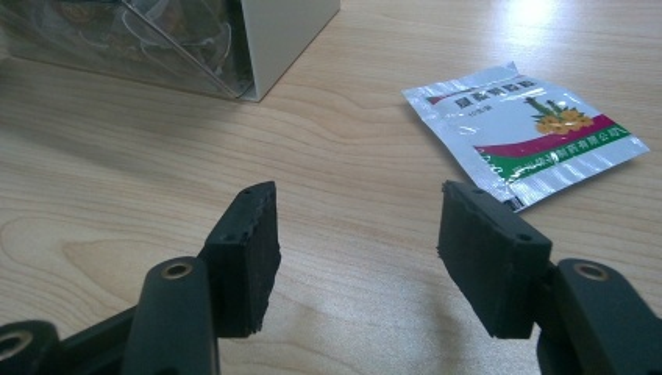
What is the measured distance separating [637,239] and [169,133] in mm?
224

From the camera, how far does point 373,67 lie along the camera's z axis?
0.212 m

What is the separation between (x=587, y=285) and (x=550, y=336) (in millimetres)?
13

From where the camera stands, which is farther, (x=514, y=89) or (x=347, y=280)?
(x=514, y=89)

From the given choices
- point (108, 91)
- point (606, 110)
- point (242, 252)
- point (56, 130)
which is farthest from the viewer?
point (108, 91)

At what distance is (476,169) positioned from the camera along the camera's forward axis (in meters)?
0.145

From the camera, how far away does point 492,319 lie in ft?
0.245

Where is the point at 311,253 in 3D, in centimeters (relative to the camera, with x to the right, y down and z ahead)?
(-0.8, 2.7, 13.6)

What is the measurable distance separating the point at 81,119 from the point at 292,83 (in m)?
0.137

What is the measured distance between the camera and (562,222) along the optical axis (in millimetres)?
132

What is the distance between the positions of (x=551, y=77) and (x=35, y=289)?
0.887 feet

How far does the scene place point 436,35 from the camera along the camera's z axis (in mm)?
228

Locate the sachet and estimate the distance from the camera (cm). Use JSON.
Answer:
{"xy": [525, 128], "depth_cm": 15.3}

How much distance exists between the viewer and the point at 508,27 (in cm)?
22.4

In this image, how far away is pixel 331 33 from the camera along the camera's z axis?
246 mm

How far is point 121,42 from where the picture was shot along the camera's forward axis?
7.76 inches

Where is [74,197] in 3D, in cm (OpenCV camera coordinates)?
(-13.0, 0.5, 17.1)

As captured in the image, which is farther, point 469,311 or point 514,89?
point 514,89
